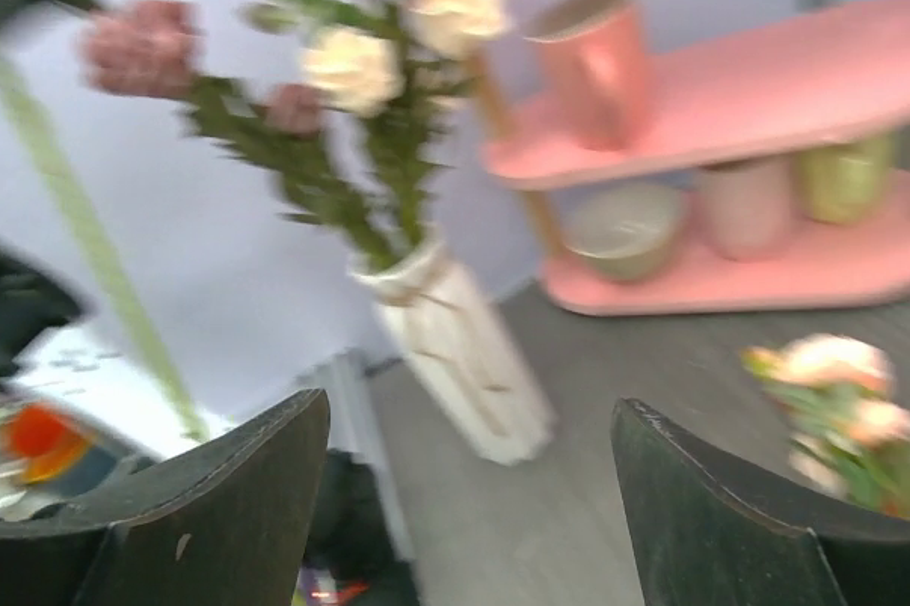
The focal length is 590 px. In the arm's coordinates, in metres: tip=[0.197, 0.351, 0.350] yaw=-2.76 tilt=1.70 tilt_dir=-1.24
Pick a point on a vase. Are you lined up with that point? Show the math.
Vase: at (456, 345)
Going straight down, the gripper lands: below the image
Offset right in the image ≈ -0.089 m
Offset up in the image ≈ 0.233 m
Image right, in the arm's axes = (cos(yaw), sin(yaw)) = (cos(-2.76), sin(-2.76)) = (-0.928, -0.372)
Image up, in the arm's axes = (-sin(yaw), cos(yaw)) = (0.372, -0.928)
Move = offset right × image right + offset up × image up = -0.089 × (-0.928, -0.372) + 0.233 × (0.372, -0.928) = (0.169, -0.183) m
Goal = tip + move = (0.197, 0.351) + (0.169, -0.183) = (0.366, 0.168) m
Distance to move = √(0.169² + (-0.183)²) = 0.249 m
Lined up (within 0.02 m)? 0.249 ≥ 0.02, so no
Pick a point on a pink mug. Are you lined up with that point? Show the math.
Pink mug: at (587, 39)
Going straight down, the gripper lands: below the image
Offset right in the image ≈ 0.069 m
Offset up in the image ≈ 0.346 m
Image right, in the arm's axes = (cos(yaw), sin(yaw)) = (cos(-2.76), sin(-2.76)) = (-0.928, -0.372)
Image up, in the arm's axes = (-sin(yaw), cos(yaw)) = (0.372, -0.928)
Move = offset right × image right + offset up × image up = 0.069 × (-0.928, -0.372) + 0.346 × (0.372, -0.928) = (0.065, -0.347) m
Goal = tip + move = (0.197, 0.351) + (0.065, -0.347) = (0.262, 0.004) m
Distance to move = √(0.065² + (-0.347)²) = 0.353 m
Lined up (within 0.02 m)? 0.353 ≥ 0.02, so no
